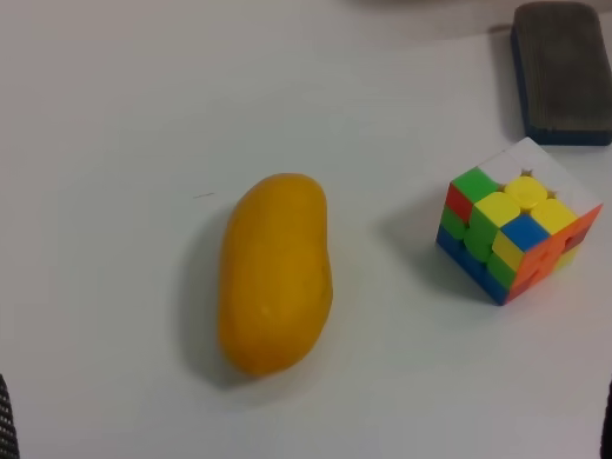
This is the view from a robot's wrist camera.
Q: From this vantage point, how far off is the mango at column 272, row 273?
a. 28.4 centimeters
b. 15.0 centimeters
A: a.
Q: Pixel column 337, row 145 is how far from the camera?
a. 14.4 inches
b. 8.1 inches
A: a.
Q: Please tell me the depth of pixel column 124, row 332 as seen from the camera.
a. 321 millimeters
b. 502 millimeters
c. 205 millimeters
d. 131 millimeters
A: a.
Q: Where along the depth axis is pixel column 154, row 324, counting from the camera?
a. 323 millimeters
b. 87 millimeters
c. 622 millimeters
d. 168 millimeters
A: a.
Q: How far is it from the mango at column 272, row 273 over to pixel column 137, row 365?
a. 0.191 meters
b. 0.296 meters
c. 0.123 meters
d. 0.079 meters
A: d.
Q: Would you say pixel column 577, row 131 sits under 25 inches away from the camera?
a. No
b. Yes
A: b.
